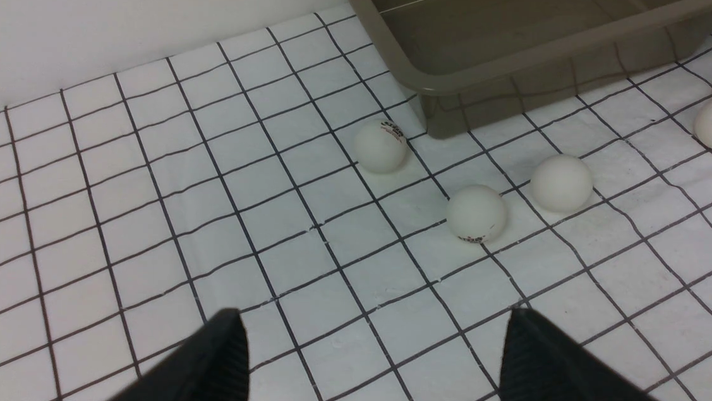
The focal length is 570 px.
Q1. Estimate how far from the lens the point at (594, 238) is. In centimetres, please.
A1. Approx. 39.3 centimetres

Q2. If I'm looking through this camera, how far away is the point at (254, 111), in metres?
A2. Approx. 0.488 metres

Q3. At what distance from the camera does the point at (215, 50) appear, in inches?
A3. Approx. 21.0 inches

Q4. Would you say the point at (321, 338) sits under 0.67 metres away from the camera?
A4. Yes

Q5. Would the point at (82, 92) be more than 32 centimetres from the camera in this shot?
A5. Yes

